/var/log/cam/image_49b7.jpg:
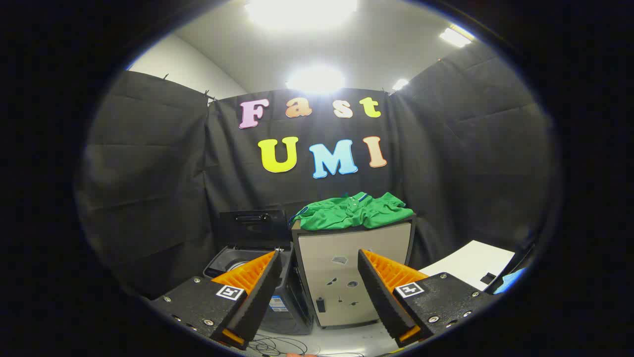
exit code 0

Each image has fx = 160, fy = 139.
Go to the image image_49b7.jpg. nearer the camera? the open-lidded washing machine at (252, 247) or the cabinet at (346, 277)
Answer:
cabinet
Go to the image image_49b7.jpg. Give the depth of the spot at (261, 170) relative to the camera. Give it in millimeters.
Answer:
1242
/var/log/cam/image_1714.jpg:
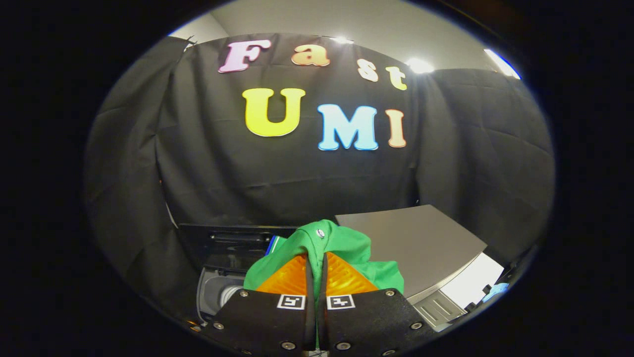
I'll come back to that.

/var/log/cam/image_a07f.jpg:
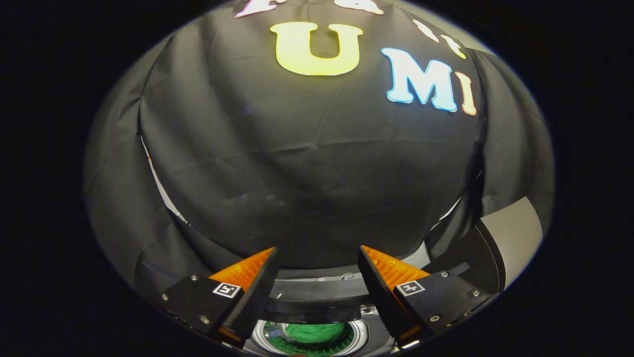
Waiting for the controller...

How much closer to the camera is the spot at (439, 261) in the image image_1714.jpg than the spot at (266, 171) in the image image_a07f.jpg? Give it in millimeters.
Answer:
340
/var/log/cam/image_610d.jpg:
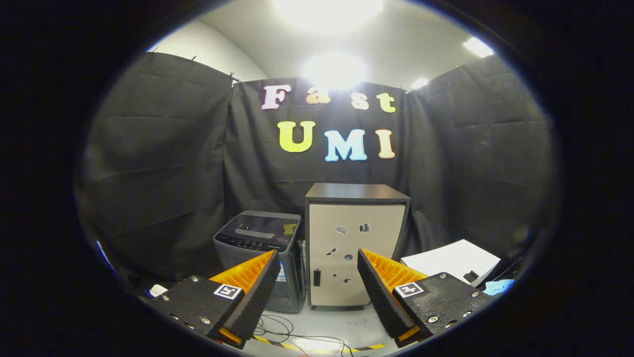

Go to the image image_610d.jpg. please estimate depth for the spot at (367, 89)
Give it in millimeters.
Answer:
1266
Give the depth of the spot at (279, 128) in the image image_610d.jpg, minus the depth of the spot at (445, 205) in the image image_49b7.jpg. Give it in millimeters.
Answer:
293
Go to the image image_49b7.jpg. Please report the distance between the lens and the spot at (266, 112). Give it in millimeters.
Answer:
1257
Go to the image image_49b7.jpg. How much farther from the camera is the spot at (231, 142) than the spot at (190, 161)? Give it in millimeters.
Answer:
248
